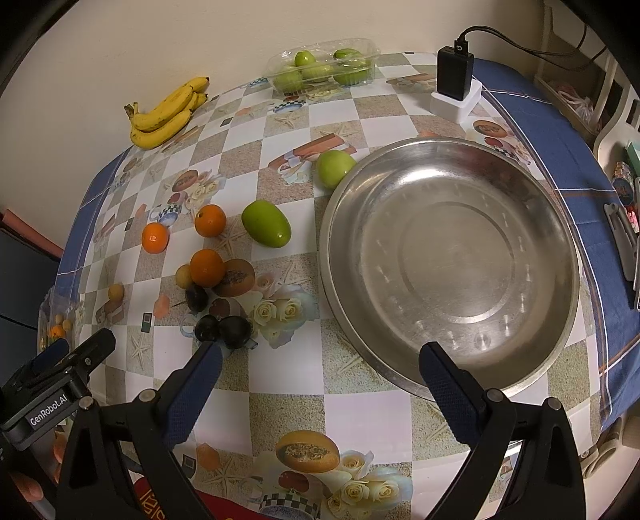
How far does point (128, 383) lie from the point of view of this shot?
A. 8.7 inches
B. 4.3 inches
A.
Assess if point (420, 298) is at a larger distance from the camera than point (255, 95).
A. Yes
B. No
B.
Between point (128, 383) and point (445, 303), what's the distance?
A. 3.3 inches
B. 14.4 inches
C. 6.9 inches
B.
